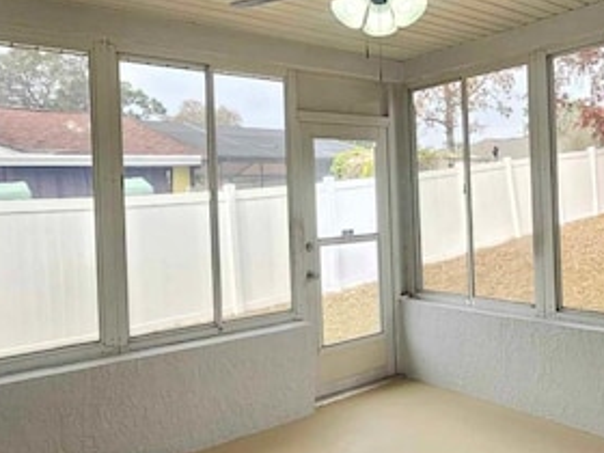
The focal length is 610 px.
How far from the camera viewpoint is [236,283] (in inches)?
159

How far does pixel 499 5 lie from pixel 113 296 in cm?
276

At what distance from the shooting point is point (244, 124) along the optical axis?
4.07 m

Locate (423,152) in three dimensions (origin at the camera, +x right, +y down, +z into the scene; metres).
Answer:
(0.97, -0.60, 4.78)

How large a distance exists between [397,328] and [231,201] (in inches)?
70.8

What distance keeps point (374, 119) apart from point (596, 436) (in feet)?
8.66

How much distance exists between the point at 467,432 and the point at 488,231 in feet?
4.56

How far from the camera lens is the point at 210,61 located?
12.7 feet

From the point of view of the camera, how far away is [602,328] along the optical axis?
362 centimetres

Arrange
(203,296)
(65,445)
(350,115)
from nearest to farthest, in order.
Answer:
(65,445) → (203,296) → (350,115)

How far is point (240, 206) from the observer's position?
13.4ft

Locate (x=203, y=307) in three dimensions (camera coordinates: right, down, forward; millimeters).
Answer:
(-609, 496, 3892)

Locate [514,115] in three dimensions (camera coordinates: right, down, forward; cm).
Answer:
(145, -76, 410)

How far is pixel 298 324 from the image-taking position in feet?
13.7

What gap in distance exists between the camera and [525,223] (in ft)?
13.3

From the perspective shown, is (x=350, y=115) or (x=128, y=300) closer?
(x=128, y=300)

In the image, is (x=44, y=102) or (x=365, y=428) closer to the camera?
(x=44, y=102)

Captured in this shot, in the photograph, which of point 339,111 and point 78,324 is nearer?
point 78,324

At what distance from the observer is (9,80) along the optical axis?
3.18 metres

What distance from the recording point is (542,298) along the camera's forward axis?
3.97 metres

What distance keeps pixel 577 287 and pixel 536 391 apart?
714 mm

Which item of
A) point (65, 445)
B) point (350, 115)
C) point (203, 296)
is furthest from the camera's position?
point (350, 115)

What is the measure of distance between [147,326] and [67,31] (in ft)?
5.64
